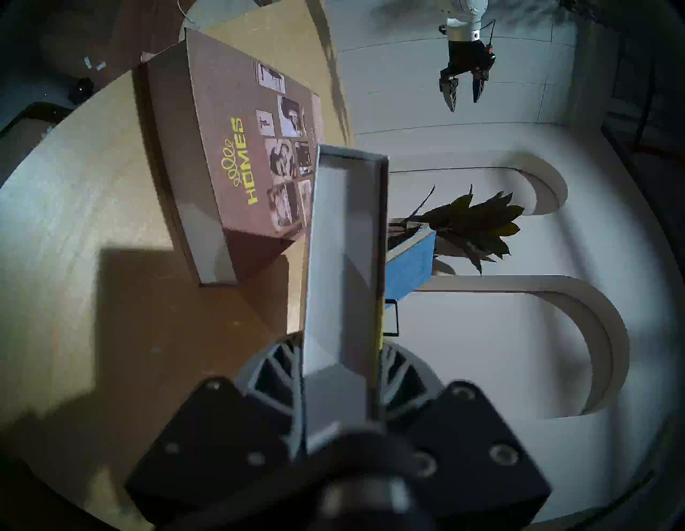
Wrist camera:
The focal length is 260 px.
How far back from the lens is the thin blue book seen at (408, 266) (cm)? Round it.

46 cm

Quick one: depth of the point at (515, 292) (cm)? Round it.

159 cm

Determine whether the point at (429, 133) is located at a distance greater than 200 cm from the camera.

Yes

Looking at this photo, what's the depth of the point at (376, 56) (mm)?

1976 mm

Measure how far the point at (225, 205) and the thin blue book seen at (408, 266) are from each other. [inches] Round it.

14 in

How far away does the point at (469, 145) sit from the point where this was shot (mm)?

2183 mm

